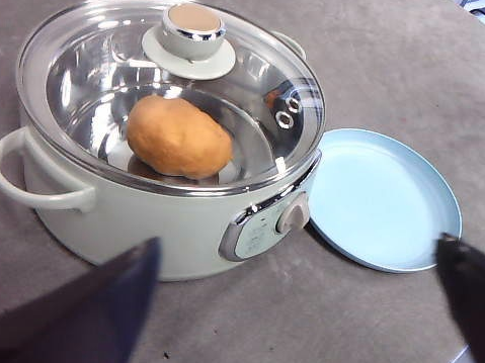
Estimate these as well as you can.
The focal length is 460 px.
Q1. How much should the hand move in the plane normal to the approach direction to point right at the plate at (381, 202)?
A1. right 9.4 centimeters, down 16.4 centimeters

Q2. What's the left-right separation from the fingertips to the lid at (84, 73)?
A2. left 18.4 centimeters

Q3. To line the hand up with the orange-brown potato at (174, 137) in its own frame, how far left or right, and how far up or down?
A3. left 10.3 centimeters, down 4.4 centimeters

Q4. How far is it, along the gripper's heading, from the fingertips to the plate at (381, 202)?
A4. 36.4 centimeters

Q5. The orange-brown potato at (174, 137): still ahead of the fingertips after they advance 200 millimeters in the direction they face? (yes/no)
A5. yes

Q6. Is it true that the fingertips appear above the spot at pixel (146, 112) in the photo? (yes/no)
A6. no

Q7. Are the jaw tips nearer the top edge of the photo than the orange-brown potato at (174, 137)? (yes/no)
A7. no

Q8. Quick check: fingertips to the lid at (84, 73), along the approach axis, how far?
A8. 28.0 centimeters

